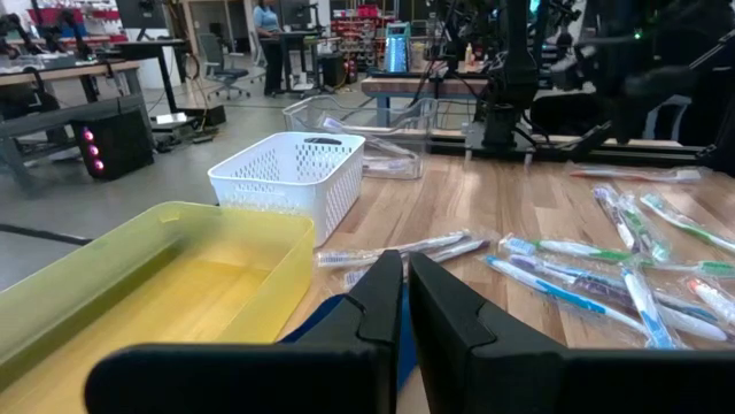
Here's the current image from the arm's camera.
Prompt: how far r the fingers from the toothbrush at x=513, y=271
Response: 31.3 cm

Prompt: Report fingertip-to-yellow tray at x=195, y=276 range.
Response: 35.8 cm

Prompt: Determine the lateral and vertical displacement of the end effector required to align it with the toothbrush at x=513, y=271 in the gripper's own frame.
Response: right by 13.8 cm, then down by 13.6 cm

